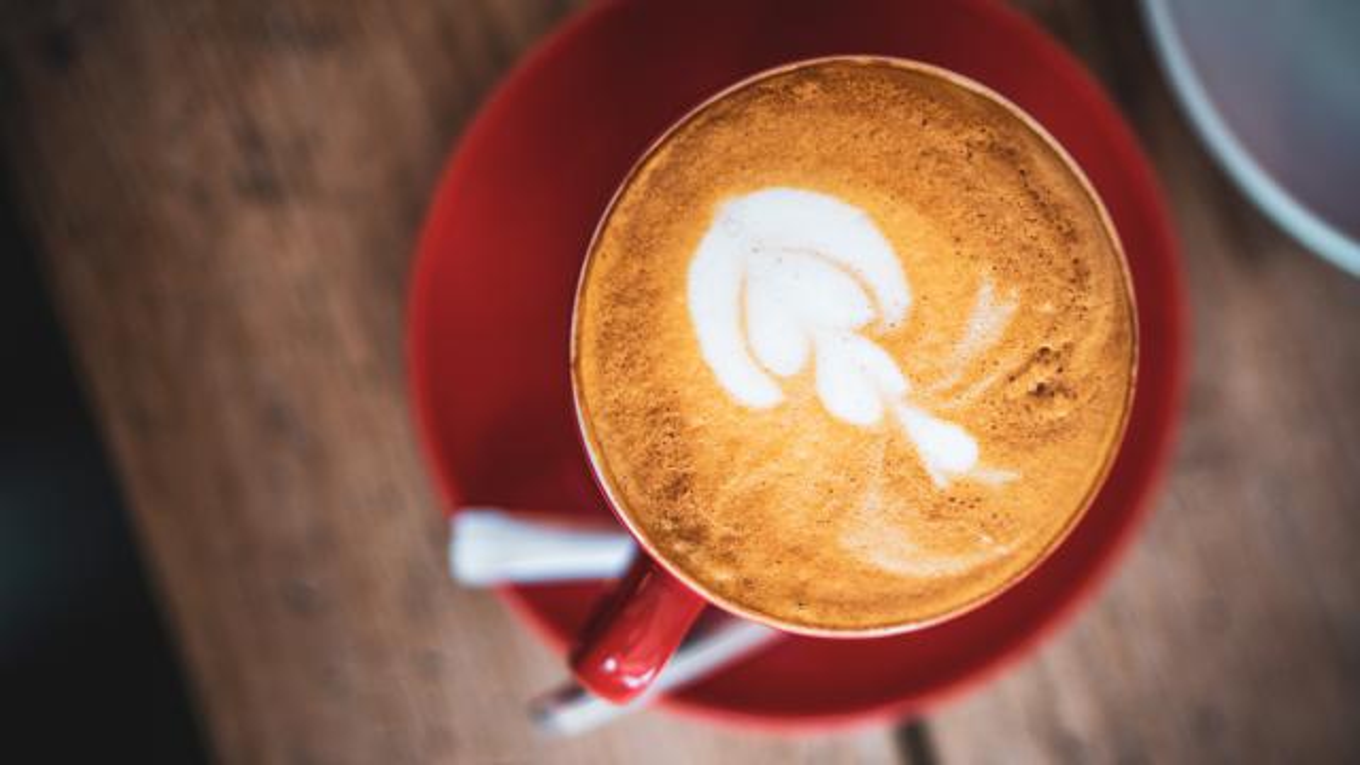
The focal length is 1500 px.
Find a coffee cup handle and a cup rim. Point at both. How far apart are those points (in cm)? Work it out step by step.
Coffee cup handle: pixel (634, 632), depth: about 25.3 cm
Cup rim: pixel (593, 447), depth: about 25.3 cm
Offset in the image plane: about 3.2 cm
Depth offset = 25.3 - 25.3 = 0.0 cm
Total distance = sqrt(offset in the image plane^2 + depth offset^2) = sqrt(3.2^2 + 0.0^2) = 3.2 cm
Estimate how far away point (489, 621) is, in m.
0.336
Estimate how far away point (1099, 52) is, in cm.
33.4
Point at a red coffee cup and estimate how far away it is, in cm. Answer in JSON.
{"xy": [678, 593], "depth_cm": 25.4}
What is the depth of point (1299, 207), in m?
0.308
